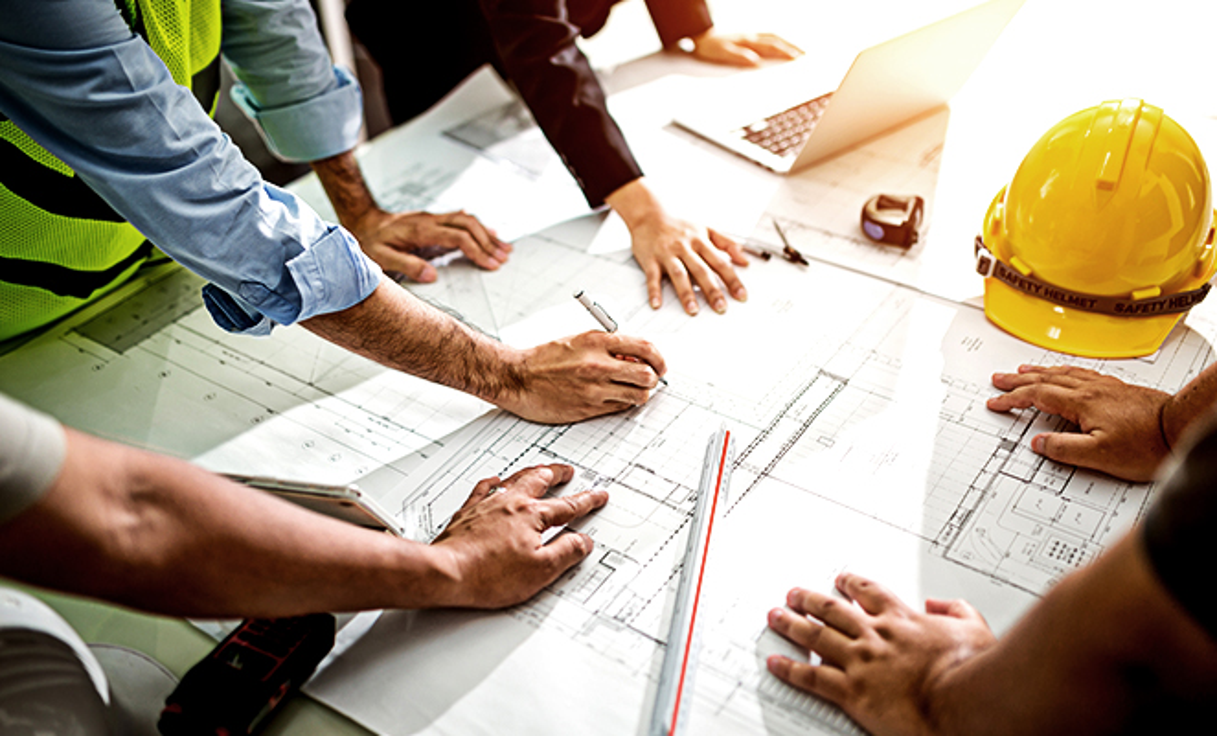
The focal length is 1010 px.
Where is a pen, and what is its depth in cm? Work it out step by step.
Position in the image: (603, 319)
Edge pixels: (576, 291), (666, 385)
Size in pixels = √((666 - 576)² + (385 - 291)²) = 130 px
Physical size ≈ 12.0 cm
Distance from the camera = focal length · physical size / size in pixels = 1010 · 12.0 / 130 = 93.2 cm
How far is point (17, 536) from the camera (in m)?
0.557
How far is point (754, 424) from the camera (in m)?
0.873
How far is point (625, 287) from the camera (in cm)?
104.7
